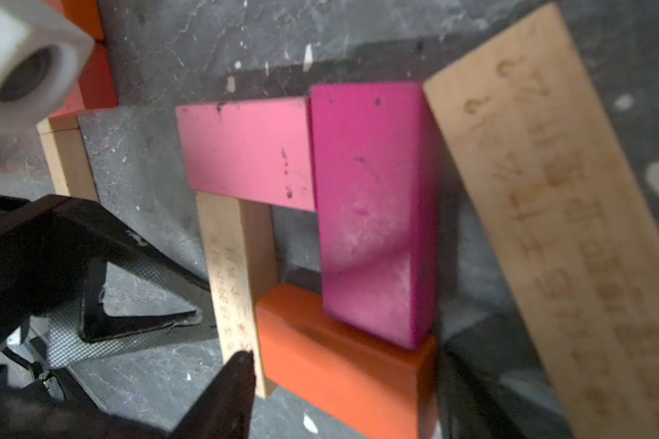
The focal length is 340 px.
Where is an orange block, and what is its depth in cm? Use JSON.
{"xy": [369, 381], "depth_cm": 9.2}
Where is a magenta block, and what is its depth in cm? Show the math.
Pixel: (375, 133)
Endpoints: (372, 83), (388, 341)
Size in the image = √((388 - 372)² + (341 - 83)²) = 258 px
Real size ≈ 5.9 cm
Distance = focal length × real size / size in the image = 340 × 5.9 / 258 = 7.8 cm
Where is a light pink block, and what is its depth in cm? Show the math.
Pixel: (244, 140)
Endpoints: (241, 101), (248, 199)
Size in the image = √((248 - 241)² + (199 - 101)²) = 98 px
Real size ≈ 2.8 cm
Distance = focal length × real size / size in the image = 340 × 2.8 / 98 = 9.7 cm
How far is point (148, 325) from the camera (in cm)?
15.2
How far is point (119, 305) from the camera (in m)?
0.24
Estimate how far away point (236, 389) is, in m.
0.08
